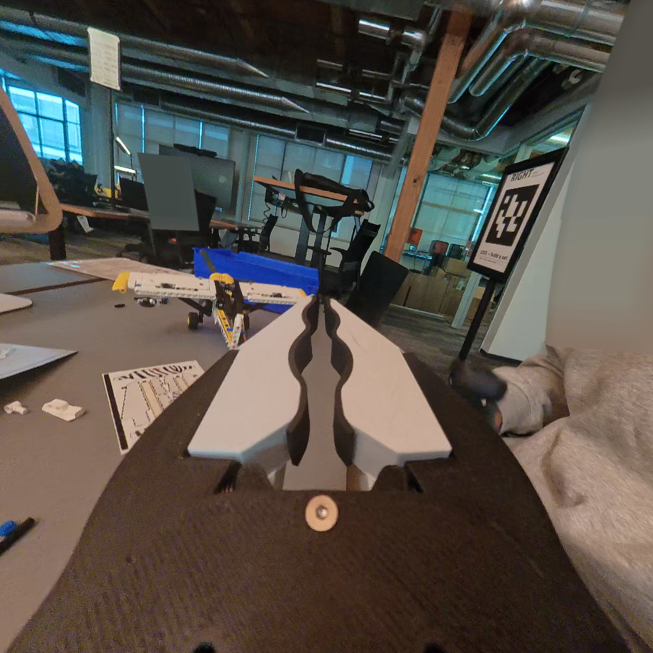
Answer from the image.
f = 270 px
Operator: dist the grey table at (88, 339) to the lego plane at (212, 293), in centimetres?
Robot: 17.8 centimetres
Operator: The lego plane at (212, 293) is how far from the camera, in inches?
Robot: 16.7 inches
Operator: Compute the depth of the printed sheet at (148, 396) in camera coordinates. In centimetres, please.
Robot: 30.3 centimetres
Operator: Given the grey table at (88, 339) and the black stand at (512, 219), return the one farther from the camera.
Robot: the black stand
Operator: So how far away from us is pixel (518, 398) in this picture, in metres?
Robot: 0.393 metres
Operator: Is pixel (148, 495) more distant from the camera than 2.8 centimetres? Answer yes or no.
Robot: yes
